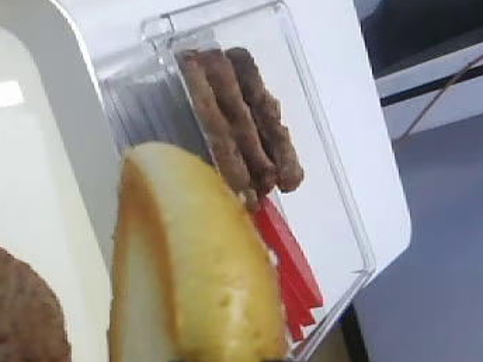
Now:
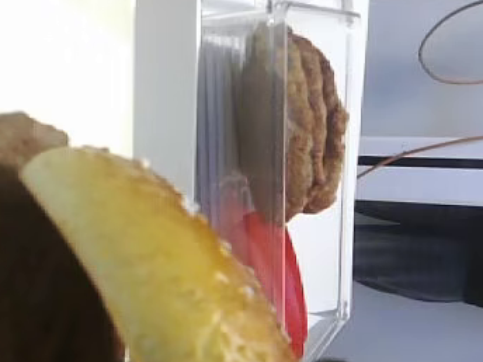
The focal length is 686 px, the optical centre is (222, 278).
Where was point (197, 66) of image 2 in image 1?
[103, 121]
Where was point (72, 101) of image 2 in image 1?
[1, 192]
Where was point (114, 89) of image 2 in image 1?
[42, 164]
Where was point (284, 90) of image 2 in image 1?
[192, 109]
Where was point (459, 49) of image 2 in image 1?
out of view
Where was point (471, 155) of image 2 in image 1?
out of view
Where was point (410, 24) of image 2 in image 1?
out of view
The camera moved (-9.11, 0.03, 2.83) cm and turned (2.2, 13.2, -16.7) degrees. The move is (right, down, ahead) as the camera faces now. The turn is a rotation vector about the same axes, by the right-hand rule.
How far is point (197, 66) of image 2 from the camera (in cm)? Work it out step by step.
Match in image 1: (103, 121)
Lens distortion: small
With the camera's turn undone = (103, 121) rotated by (-2.2, -13.2, 16.7) degrees = (-15, 87)
Shift in x = -15 - 197 = -212 px
Pixels from centre = -15 - 222 = -237 px
Depth = (focal length × move right - pixels from centre × move ahead) / shift = (686 × (-9.11) - (-237) × 2.83) / (-212) = (-6249.46 - (-670.71)) / (-212) = -5578.75 / (-212) = 26.3 cm
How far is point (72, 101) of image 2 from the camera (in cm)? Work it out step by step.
Match in image 1: (1, 192)
Lens distortion: small
With the camera's turn undone = (1, 192) rotated by (-2.2, -13.2, 16.7) degrees = (-151, 121)
Shift in x = -151 - 72 = -223 px
Pixels from centre = -151 - 222 = -373 px
Depth = (focal length × move right - pixels from centre × move ahead) / shift = (686 × (-9.11) - (-373) × 2.83) / (-223) = (-6249.46 - (-1055.59)) / (-223) = -5193.87 / (-223) = 23.3 cm
